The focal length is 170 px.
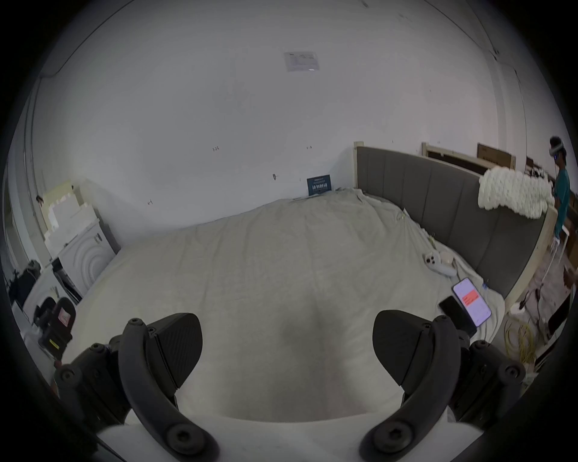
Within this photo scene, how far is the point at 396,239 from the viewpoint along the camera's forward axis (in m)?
0.58

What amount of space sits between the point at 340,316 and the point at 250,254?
0.44 meters

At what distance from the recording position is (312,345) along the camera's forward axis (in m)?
0.35

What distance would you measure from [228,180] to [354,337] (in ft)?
3.63

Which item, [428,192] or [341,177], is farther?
[341,177]

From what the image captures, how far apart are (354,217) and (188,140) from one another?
1.12 meters

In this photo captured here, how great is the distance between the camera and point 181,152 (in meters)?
0.92

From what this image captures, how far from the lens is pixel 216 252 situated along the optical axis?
2.435 ft

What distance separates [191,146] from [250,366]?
119.5 centimetres

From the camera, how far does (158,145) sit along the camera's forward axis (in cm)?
84.4

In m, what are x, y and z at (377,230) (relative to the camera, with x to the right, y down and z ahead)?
(0.369, -0.003, 0.656)

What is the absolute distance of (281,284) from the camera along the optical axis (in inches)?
20.93

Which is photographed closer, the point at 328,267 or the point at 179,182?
the point at 328,267

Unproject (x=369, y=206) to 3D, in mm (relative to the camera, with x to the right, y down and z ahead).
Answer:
(421, -133, 829)

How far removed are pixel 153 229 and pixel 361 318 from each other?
4.943 ft

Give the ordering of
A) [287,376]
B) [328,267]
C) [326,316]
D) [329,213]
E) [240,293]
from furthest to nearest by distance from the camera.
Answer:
[329,213], [328,267], [240,293], [326,316], [287,376]

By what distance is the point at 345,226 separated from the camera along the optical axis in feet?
2.43

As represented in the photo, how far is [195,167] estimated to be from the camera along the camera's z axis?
3.247 ft

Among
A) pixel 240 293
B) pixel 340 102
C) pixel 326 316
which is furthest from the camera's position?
pixel 340 102

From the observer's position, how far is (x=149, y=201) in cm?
101.0

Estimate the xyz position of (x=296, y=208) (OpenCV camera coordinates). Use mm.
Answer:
(41, -134, 1006)

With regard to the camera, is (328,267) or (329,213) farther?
(329,213)

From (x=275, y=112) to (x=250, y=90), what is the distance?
9.04 inches
